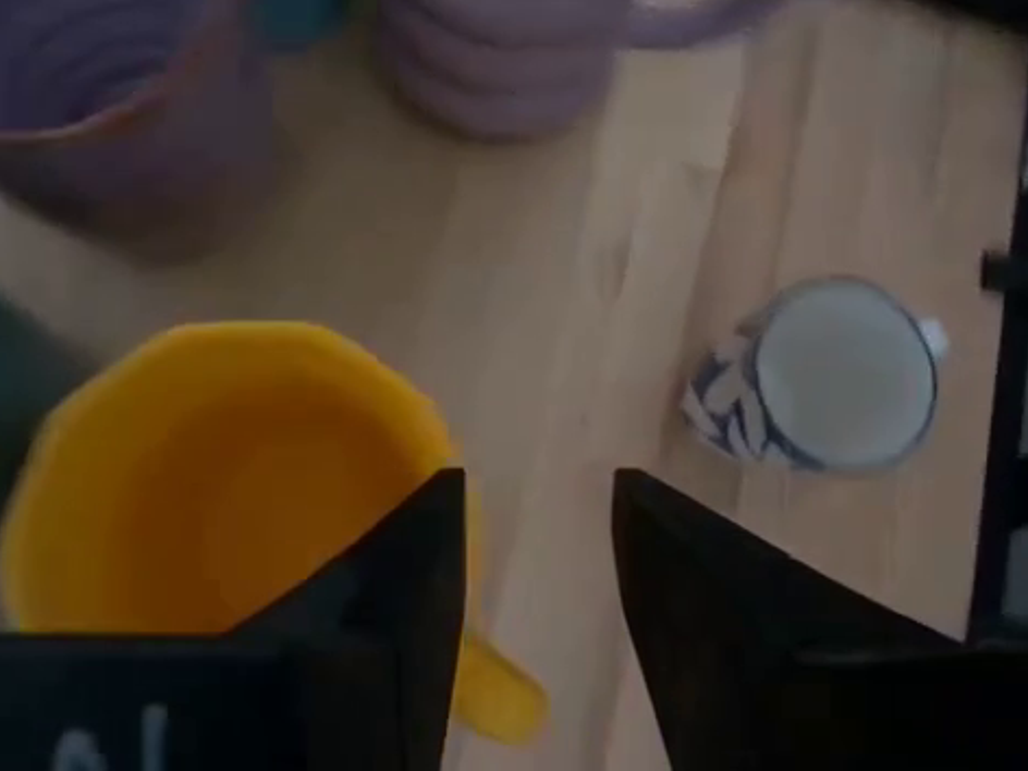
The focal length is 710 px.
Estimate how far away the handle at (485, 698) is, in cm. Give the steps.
Actual size ≈ 1.6 cm
Edges: (466, 721), (514, 665)
Size in pixels = √((514 - 466)² + (721 - 665)²) = 74 px
Distance from the camera = focal length · actual size / size in pixels = 710 · 1.6 / 74 = 15.4 cm
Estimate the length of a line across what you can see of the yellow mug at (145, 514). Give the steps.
Actual size ≈ 8.1 cm
Edges: (8, 607), (377, 360)
Size in pixels = √((377 - 8)² + (607 - 360)²) = 444 px
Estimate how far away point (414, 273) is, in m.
0.245
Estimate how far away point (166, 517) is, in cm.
18.1
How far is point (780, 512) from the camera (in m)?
0.404
